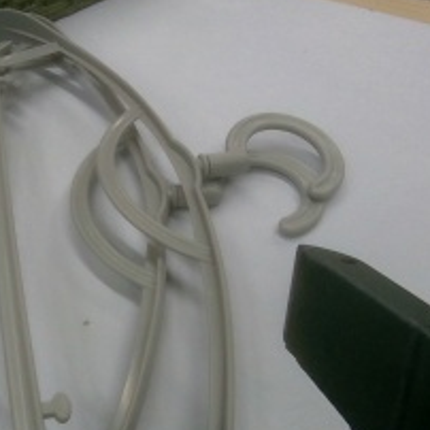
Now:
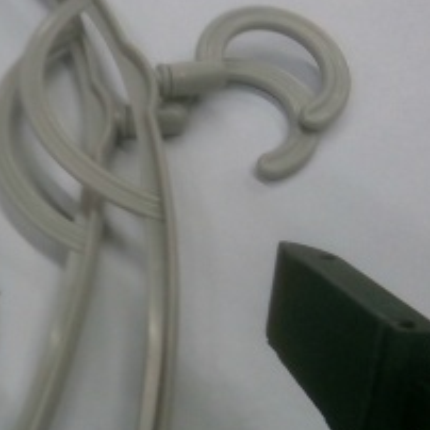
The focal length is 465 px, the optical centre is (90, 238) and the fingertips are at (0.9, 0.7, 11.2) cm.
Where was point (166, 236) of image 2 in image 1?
[217, 273]
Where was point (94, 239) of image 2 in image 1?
[161, 281]
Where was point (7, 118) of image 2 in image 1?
[85, 193]
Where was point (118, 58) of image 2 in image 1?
[167, 151]
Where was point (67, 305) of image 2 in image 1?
[144, 330]
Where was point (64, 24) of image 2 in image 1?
[125, 127]
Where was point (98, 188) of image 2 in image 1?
[160, 238]
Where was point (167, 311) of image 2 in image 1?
[223, 330]
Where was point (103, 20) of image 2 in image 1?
[153, 125]
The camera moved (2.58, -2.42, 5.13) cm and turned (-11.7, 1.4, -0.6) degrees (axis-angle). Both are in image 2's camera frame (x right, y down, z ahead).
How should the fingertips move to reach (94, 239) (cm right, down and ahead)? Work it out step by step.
In image 1: (161, 281)
Lens distortion: small
Without the rotation = (161, 281) rotated by (11.7, -1.4, 0.6) degrees = (150, 186)
Disparity in x = 150 - 94 = 56 px
Pixels from centre = 150 - 90 = 60 px
Depth = (focal length * move right - pixels from centre * move ahead) / disparity = (465 * 2.58 - 60 * 5.13) / 56 = (1199.7 - 307.8) / 56 = 891.9 / 56 = 15.9 cm
Right of the camera = (x - centre x) * depth / focal length = (94 - 90) * 15.9 / 465 = 0.1 cm
Down from the camera = (y - centre y) * depth / focal length = (239 - 238) * 15.9 / 465 = 0.0 cm
Offset = (right, down, depth) - fingertips = (0.1, 0.0, 15.9) - (0.9, 0.7, 11.2) = (-0.8, -0.7, 4.7) cm
Between the fingers? no
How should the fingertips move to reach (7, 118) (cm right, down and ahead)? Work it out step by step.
In image 1: (85, 193)
Lens distortion: small
Without the rotation = (85, 193) rotated by (11.7, -1.4, 0.6) degrees = (74, 94)
Disparity in x = 74 - 7 = 67 px
Pixels from centre = 74 - 90 = -16 px
Depth = (focal length * move right - pixels from centre * move ahead) / disparity = (465 * 2.58 - (-16) * 5.13) / 67 = (1199.7 - (-82.08)) / 67 = 1281.78 / 67 = 19.1 cm
Right of the camera = (x - centre x) * depth / focal length = (7 - 90) * 19.1 / 465 = -3.4 cm
Down from the camera = (y - centre y) * depth / focal length = (118 - 238) * 19.1 / 465 = -4.9 cm
Offset = (right, down, depth) - fingertips = (-3.4, -4.9, 19.1) - (0.9, 0.7, 11.2) = (-4.3, -5.6, 7.9) cm
Between the fingers? no
